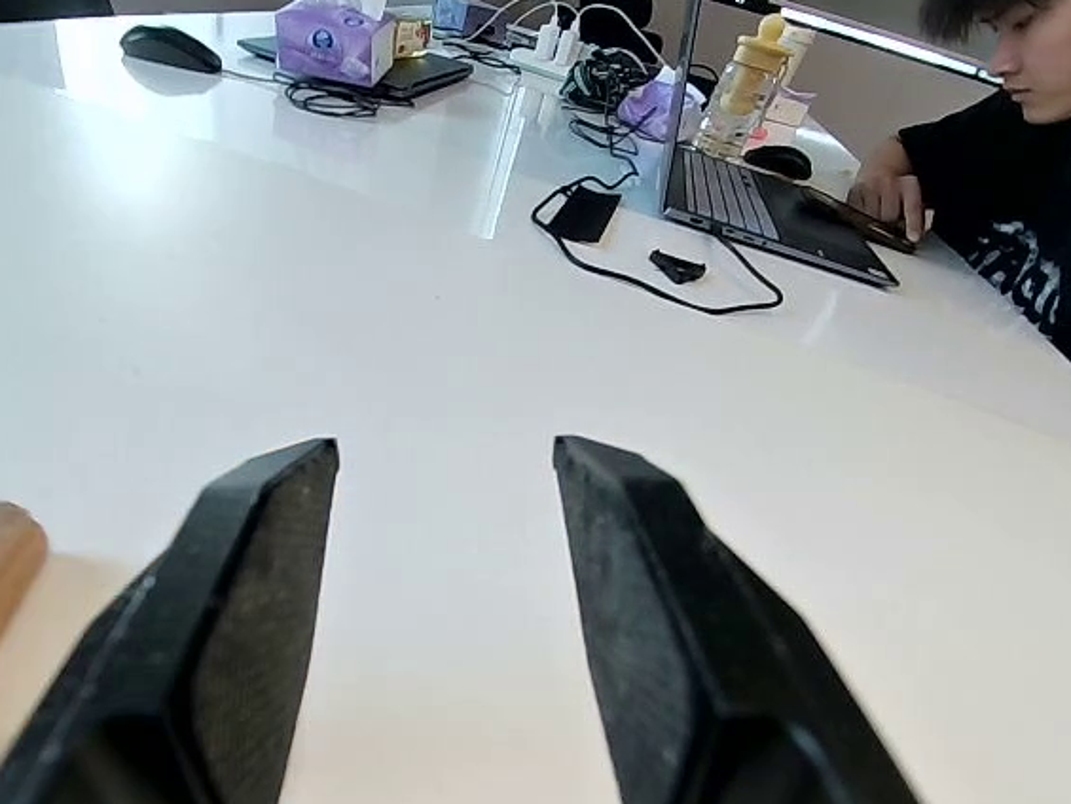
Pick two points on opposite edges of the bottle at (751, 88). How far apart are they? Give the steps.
Real size ≈ 7.4 cm
Opposite edges: (723, 75), (773, 98)
Size in pixels = √((773 − 723)² + (98 − 75)²) = 55 px
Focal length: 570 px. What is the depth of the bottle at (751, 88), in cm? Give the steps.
Depth = focal length × real size ÷ size in pixels = 570 × 7.4 ÷ 55 = 76.7 cm
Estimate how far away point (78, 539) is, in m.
0.19
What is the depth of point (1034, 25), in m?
0.54
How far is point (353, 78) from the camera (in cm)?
64.5
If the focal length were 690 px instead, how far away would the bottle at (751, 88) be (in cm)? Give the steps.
Depth = focal length × real size ÷ size in pixels = 690 × 7.4 ÷ 55 = 92.8 cm
